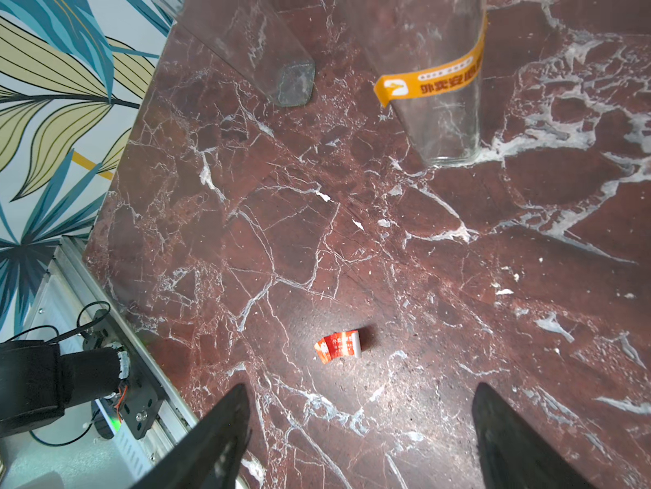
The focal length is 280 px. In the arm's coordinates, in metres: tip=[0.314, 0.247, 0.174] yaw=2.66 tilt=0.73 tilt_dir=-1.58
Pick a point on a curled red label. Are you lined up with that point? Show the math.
Curled red label: pixel (337, 346)
Where the gripper would land if lowered straight down: (428, 334)
Error right in the image: about -0.089 m
Error up in the image: about -0.017 m
Image right, in the arm's axes = (cos(yaw), sin(yaw)) = (cos(2.66), sin(2.66)) = (-0.886, 0.463)
Image up, in the arm's axes = (-sin(yaw), cos(yaw)) = (-0.463, -0.886)
Move = error right * image right + error up * image up = -0.089 * (-0.886, 0.463) + (-0.017) * (-0.463, -0.886) = (0.087, -0.026) m
Goal = tip + move = (0.314, 0.247) + (0.087, -0.026) = (0.401, 0.221) m
Distance to move = sqrt(0.087^2 + (-0.026)^2) = 0.091 m
Lined up (within 0.02 m)? 0.091 >= 0.02, so no
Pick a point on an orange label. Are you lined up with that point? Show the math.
Orange label: pixel (431, 80)
Where the gripper would land if lowered straight down: (428, 334)
Error right in the image: about 0.024 m
Error up in the image: about 0.133 m
Image right, in the arm's axes = (cos(yaw), sin(yaw)) = (cos(2.66), sin(2.66)) = (-0.886, 0.463)
Image up, in the arm's axes = (-sin(yaw), cos(yaw)) = (-0.463, -0.886)
Move = error right * image right + error up * image up = 0.024 * (-0.886, 0.463) + 0.133 * (-0.463, -0.886) = (-0.083, -0.107) m
Goal = tip + move = (0.314, 0.247) + (-0.083, -0.107) = (0.231, 0.140) m
Distance to move = sqrt((-0.083)^2 + (-0.107)^2) = 0.135 m
Lined up (within 0.02 m)? 0.135 >= 0.02, so no
